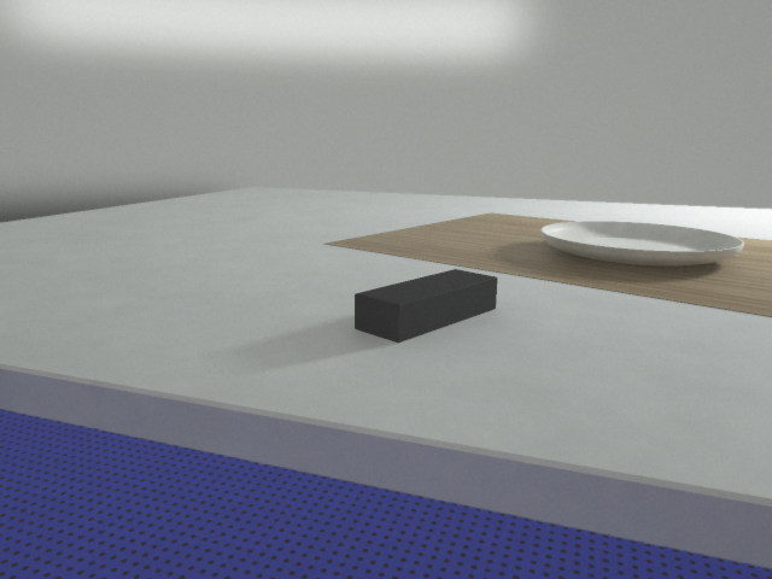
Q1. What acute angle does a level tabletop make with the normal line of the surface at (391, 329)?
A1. 0°.

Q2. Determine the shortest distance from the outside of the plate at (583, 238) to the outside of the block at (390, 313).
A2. 19.3 centimeters.

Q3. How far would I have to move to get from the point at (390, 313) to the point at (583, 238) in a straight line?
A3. 44.4 centimeters.

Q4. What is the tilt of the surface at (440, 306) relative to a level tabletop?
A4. 90°.

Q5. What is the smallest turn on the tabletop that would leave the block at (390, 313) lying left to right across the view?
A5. 47°.

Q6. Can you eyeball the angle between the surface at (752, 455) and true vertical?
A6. 90°.

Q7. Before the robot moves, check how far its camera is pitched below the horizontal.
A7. 14°.

